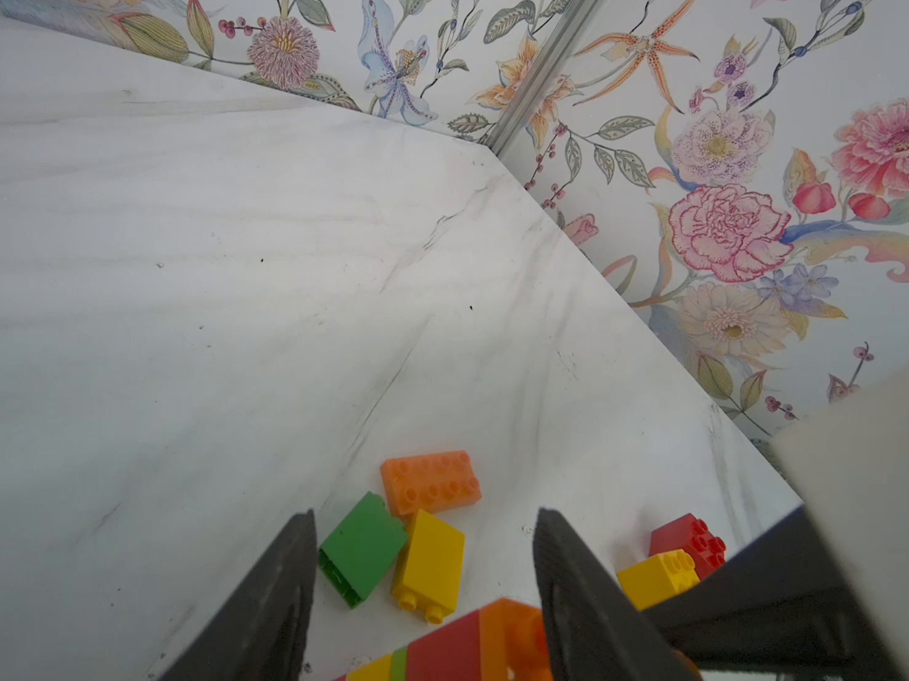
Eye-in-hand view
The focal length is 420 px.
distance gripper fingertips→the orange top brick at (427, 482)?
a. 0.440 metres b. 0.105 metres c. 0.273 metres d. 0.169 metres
d

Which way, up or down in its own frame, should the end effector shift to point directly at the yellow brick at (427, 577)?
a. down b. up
a

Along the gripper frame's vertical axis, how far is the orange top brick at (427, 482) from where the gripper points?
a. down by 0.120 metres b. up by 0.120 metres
a

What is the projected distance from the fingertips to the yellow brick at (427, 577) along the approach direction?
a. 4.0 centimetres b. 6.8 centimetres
b

